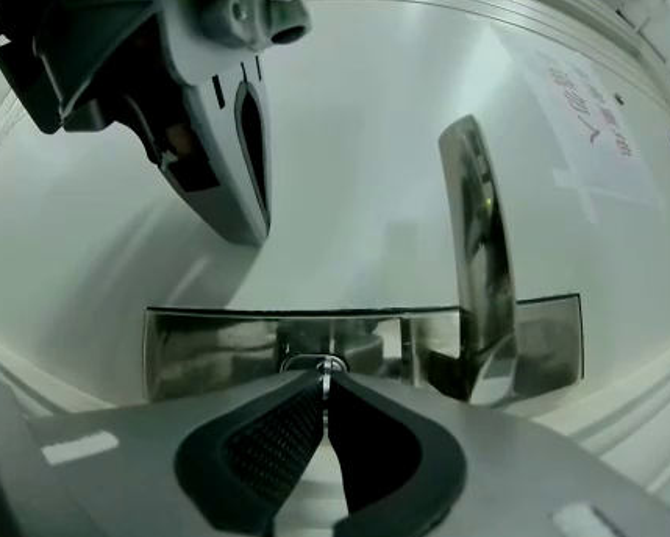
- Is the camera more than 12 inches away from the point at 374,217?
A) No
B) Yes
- A)
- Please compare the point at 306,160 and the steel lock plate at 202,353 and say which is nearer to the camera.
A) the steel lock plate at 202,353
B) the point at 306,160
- A)
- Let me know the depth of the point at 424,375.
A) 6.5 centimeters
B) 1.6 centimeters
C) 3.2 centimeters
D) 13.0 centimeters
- D)
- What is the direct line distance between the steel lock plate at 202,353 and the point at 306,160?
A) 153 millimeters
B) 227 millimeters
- A)
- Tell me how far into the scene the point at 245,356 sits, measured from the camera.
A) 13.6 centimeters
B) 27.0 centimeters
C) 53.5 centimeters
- A)
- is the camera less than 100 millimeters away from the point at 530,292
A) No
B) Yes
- A)
